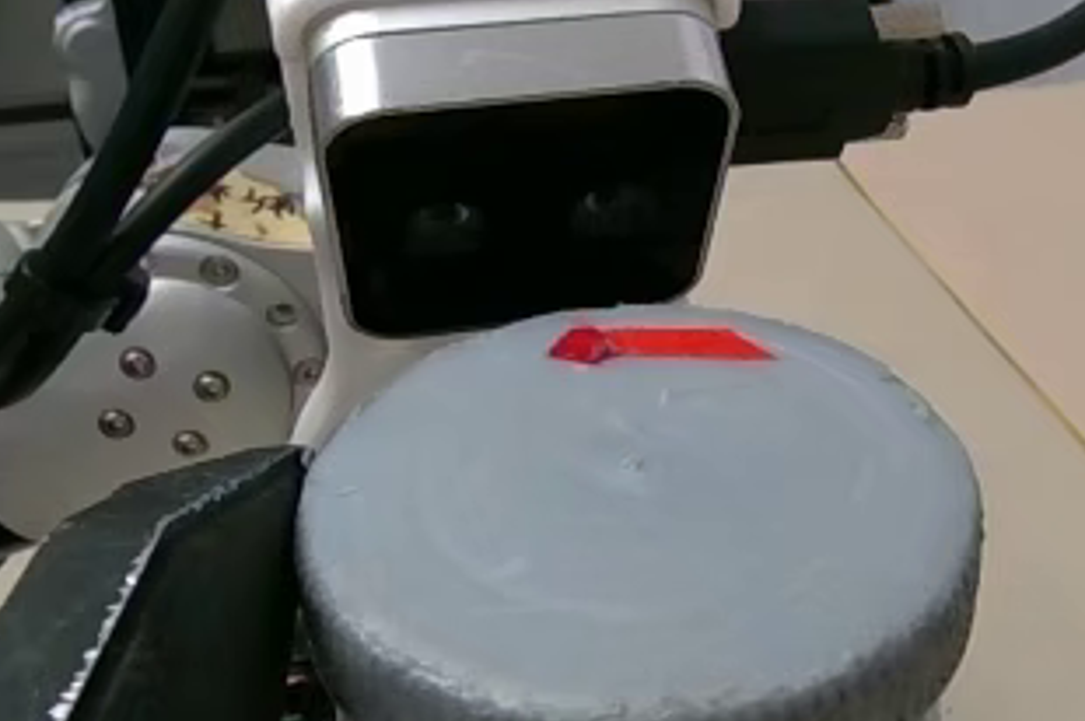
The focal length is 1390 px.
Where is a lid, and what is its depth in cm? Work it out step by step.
Pixel: (638, 565)
Edges: (302, 565), (978, 565)
Apparent size = 978 − 302 = 676 px
Real size ≈ 4.3 cm
Distance = focal length × real size / apparent size = 1390 × 4.3 / 676 = 8.8 cm
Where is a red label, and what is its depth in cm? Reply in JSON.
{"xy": [582, 344], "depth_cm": 10.9}
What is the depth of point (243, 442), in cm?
23.5
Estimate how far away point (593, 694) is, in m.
0.077
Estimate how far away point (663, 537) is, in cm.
8.7
